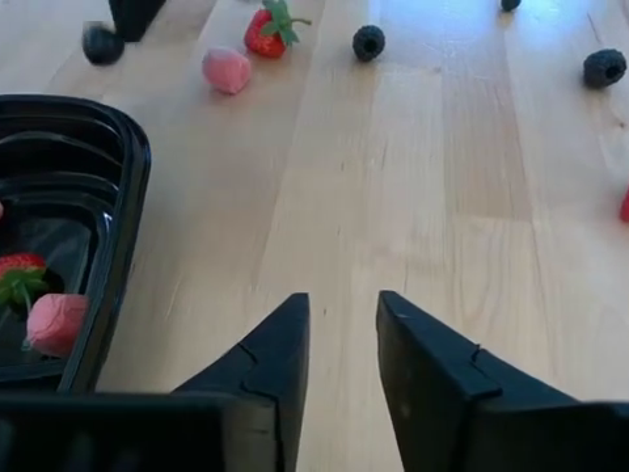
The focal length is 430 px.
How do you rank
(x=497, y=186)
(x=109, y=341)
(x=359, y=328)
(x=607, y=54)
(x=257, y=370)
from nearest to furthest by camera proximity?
(x=257, y=370) < (x=109, y=341) < (x=359, y=328) < (x=497, y=186) < (x=607, y=54)

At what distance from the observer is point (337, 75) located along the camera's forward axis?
310mm

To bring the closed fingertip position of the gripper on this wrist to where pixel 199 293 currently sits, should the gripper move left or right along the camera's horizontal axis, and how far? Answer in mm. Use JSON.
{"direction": "left", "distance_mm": 64}

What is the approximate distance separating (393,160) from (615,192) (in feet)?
0.419

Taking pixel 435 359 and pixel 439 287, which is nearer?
pixel 435 359

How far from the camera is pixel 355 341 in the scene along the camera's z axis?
200 millimetres

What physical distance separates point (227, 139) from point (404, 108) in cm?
12.1

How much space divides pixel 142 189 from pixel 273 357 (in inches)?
5.87

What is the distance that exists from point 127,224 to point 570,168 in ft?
0.823

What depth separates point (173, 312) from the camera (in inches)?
8.15

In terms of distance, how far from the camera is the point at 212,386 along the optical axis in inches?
2.38

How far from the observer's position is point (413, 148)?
0.269m

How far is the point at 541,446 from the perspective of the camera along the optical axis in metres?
0.041

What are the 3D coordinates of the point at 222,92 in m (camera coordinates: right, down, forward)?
(-0.066, -0.102, 0.300)

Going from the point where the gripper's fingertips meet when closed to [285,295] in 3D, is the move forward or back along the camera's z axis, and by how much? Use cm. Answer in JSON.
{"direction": "forward", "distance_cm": 10.3}

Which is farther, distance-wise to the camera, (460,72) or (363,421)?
(460,72)

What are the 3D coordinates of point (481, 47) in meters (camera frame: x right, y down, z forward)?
(0.127, -0.143, 0.329)

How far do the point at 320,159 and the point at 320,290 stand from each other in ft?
0.295

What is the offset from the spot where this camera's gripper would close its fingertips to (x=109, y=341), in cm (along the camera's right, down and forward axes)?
(-8.4, 2.0, 4.8)

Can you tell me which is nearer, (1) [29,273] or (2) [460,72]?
(1) [29,273]

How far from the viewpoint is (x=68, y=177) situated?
9.50 inches

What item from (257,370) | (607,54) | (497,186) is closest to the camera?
(257,370)

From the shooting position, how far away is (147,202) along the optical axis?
9.65 inches

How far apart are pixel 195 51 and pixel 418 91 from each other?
17.3 cm

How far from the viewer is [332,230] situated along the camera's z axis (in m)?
0.235

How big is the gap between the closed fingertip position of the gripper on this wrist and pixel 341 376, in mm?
92

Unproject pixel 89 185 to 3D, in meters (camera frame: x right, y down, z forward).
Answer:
(-0.130, -0.029, 0.239)
